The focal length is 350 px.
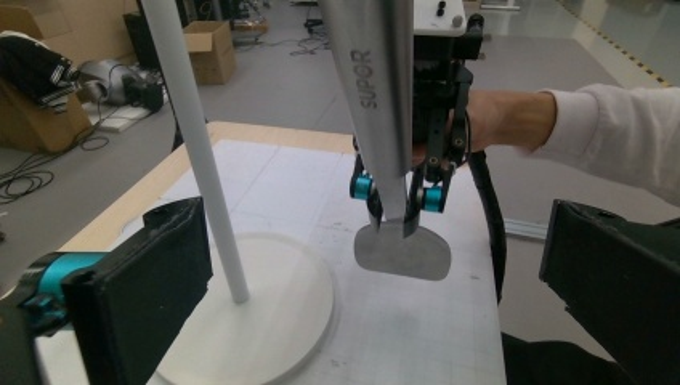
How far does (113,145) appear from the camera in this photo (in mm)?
1880

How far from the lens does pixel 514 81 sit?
239.2cm

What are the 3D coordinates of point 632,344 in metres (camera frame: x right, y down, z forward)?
(0.057, 0.030, 0.068)

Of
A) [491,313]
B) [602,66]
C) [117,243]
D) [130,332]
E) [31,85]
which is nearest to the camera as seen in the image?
[130,332]

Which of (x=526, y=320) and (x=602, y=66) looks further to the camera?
(x=602, y=66)

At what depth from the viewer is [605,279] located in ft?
0.24

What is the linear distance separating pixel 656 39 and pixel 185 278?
3843 mm

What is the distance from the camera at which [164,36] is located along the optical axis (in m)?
0.21

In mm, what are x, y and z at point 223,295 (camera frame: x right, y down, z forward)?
(-133, 118, 395)

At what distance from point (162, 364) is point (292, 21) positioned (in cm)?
393.3

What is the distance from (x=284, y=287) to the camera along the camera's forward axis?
1.325 ft

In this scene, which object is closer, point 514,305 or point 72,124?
point 514,305

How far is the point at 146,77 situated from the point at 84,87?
0.34 m

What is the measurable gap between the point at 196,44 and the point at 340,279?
2.29 meters

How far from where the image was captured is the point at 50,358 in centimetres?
35.4

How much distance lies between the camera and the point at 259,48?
2984 millimetres

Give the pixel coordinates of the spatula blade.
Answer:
(401,251)

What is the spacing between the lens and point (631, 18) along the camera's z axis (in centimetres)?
314.8
